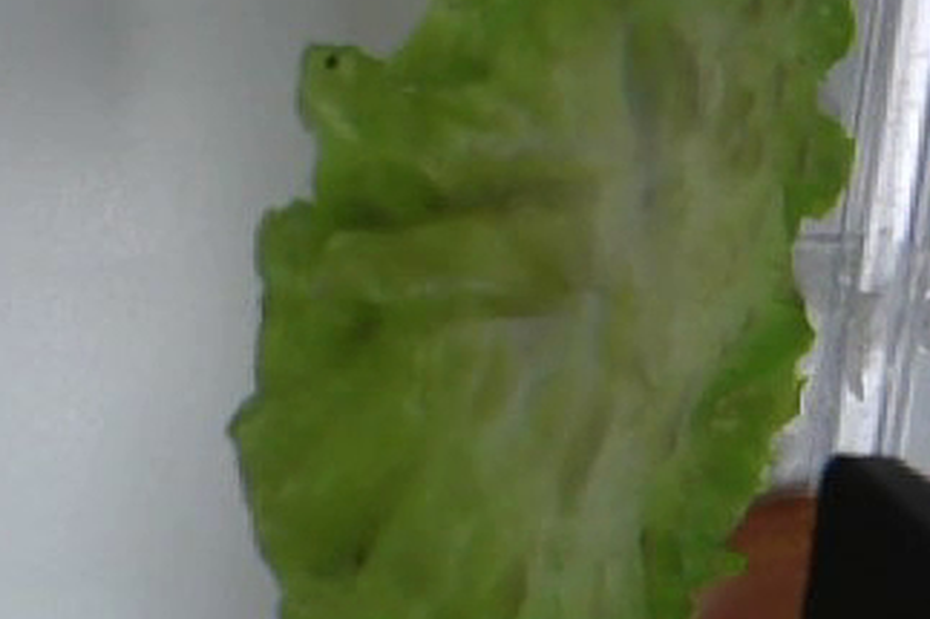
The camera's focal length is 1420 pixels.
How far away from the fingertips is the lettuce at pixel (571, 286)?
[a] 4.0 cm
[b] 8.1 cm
a
